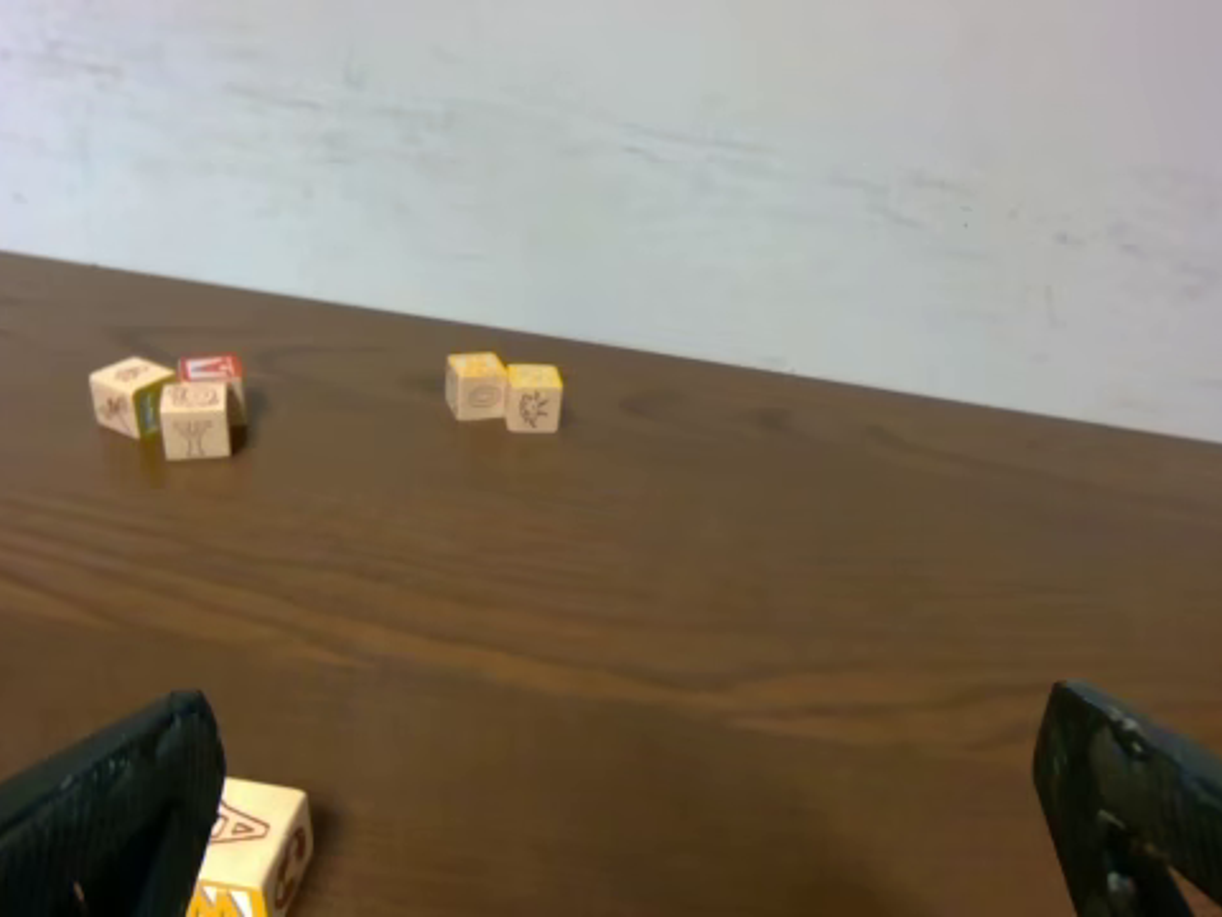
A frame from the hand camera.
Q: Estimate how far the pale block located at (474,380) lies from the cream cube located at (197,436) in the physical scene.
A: About 147mm.
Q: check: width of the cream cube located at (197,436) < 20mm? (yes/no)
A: No.
